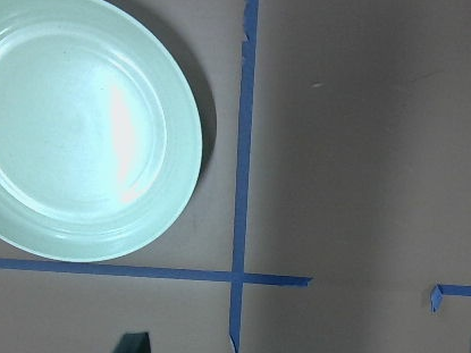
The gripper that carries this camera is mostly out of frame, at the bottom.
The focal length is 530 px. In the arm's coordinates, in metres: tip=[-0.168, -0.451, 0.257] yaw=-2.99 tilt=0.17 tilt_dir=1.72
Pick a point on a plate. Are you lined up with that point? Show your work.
Plate: at (61, 115)
Where the gripper would land: (292, 139)
Offset right in the picture ≈ -0.168 m
Offset up in the picture ≈ 0.024 m
Picture right, in the arm's axes = (cos(yaw), sin(yaw)) = (cos(-2.99), sin(-2.99)) = (-0.989, -0.151)
Picture up, in the arm's axes = (-sin(yaw), cos(yaw)) = (0.151, -0.989)
Move = offset right * picture right + offset up * picture up = -0.168 * (-0.989, -0.151) + 0.024 * (0.151, -0.989) = (0.170, 0.002) m
Goal = tip + move = (-0.168, -0.451) + (0.170, 0.002) = (0.002, -0.449) m
Distance to move = sqrt(0.170^2 + 0.002^2) = 0.170 m
Lined up (within 0.02 m)? 0.170 >= 0.02, so no
